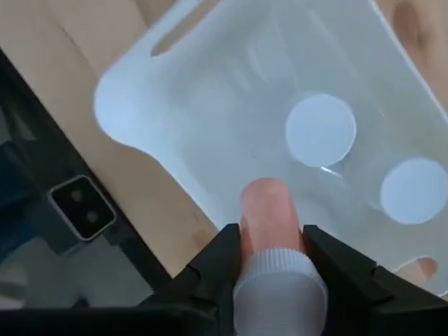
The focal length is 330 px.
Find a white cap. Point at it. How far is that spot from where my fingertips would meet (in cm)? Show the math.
Where the fingertips would meet: pixel (276, 237), depth ~ 10.9 cm
White cap: pixel (321, 120), depth ~ 16.0 cm
Forward = object depth - fingertip depth = 16.0 - 10.9 = 5.1 cm
Right of the fingertips ~ 2.7 cm
Down from the fingertips ~ -4.8 cm
Total distance = sqrt(forward**2 + right**2 + down**2) = sqrt(5.1**2 + 2.7**2 + (-4.8)**2) = 7.5 cm
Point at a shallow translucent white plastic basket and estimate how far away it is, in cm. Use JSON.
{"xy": [195, 101], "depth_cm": 23.4}
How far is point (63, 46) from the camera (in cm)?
23.4
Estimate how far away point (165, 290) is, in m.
0.065
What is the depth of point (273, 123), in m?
0.233
